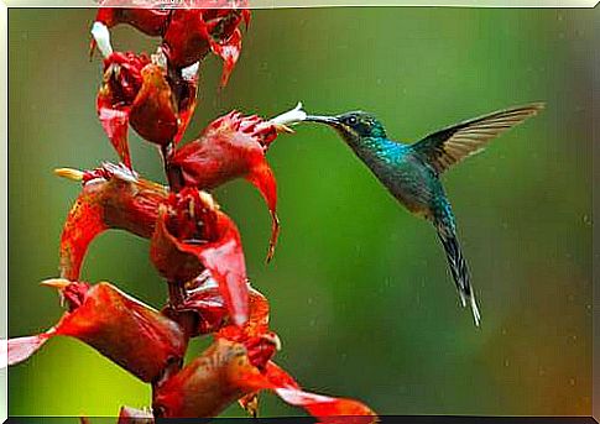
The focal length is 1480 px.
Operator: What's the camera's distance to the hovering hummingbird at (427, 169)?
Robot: 66.0 cm.
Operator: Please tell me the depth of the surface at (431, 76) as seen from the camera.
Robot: 67.5 cm.
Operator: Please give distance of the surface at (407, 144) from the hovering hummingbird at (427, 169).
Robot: 1.6 cm.
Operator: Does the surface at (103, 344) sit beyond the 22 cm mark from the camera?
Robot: Yes.
